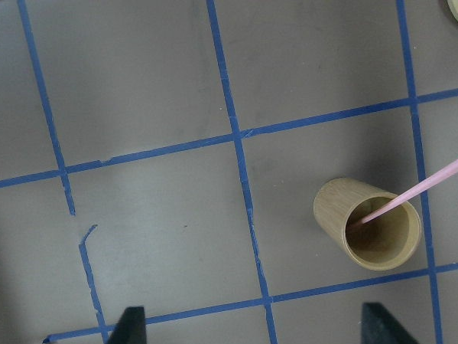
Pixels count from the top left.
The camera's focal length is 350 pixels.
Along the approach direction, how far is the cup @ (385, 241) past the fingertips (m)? Around 0.250 m.
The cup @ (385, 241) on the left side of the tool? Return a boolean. False
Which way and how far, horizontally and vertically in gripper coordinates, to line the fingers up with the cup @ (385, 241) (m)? Right by 0.175 m and down by 0.032 m.
